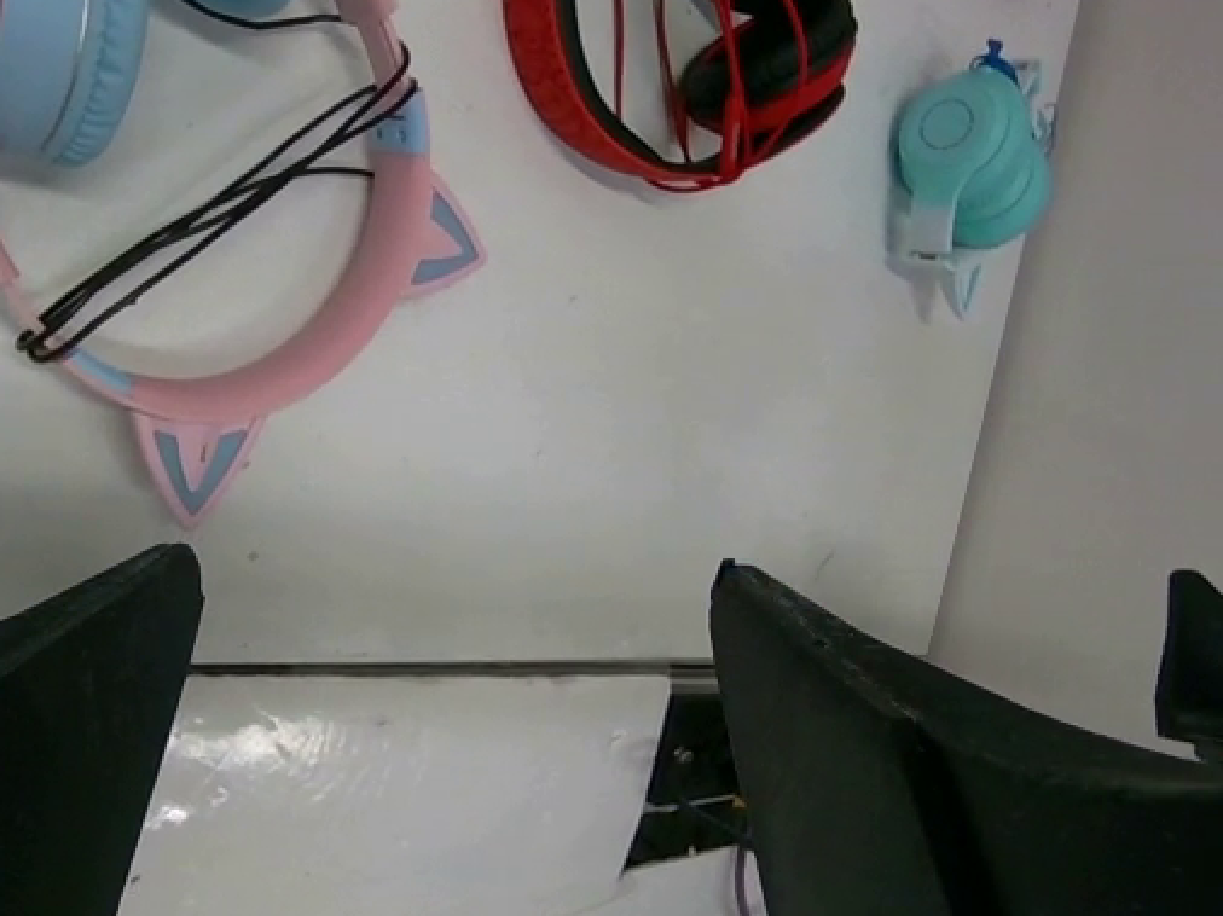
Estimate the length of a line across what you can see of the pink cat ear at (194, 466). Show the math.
True size ~ 3.8 cm
Opposite edges: (192, 528), (196, 426)
Apparent size = sqrt((196 - 192)**2 + (528 - 426)**2) = 102 px
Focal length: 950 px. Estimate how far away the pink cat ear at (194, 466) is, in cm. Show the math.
Depth = focal length * true size / apparent size = 950 * 3.8 / 102 = 35.4 cm
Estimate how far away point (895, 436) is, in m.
0.734
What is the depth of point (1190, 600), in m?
0.461
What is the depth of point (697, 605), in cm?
59.8
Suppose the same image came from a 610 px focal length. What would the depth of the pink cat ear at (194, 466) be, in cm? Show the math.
Depth = focal length * true size / apparent size = 610 * 3.8 / 102 = 22.7 cm
